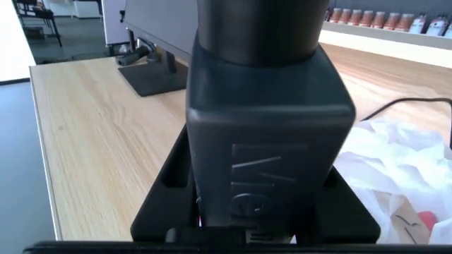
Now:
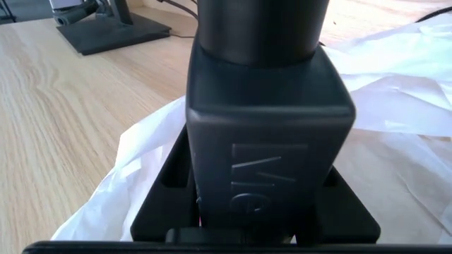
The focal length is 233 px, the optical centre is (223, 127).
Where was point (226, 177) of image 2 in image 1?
on the gripper
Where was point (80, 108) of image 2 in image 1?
[145, 141]
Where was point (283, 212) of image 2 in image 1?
on the gripper
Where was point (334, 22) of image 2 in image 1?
hidden
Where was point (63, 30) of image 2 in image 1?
[123, 72]
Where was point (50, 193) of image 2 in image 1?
[137, 198]
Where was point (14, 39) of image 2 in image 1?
[88, 76]
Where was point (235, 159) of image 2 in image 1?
on the gripper
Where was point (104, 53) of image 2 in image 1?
[156, 96]
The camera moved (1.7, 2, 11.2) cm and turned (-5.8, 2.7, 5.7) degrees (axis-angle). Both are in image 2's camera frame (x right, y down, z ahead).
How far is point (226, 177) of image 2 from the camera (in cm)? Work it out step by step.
In image 1: it moves with the camera, so can't triangulate
Depth ≈ 6.0 cm
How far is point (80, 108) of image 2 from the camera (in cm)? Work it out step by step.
In image 1: (145, 141)
Lens distortion: small
Corrected for the turn = (145, 141) rotated by (5.8, -2.7, -5.7) degrees = (133, 126)
Shift in x = 133 − 80 = 53 px
Pixels from centre = 133 − 223 = -90 px
Depth = (focal length × move right − pixels from centre × move ahead) / shift = (233 × 1.7 − (-90) × 11.2) / 53 = (396.1 − (-1008)) / 53 = 1404.1 / 53 = 26.5 cm
